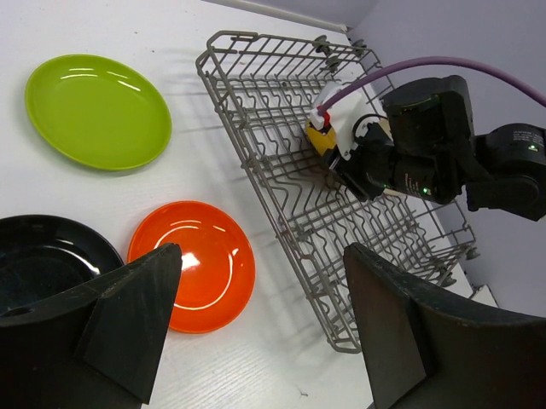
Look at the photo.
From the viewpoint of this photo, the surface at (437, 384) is 68mm away.
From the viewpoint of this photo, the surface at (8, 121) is 328mm away.
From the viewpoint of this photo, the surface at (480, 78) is 715mm away.
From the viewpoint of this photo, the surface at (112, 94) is 400mm away.
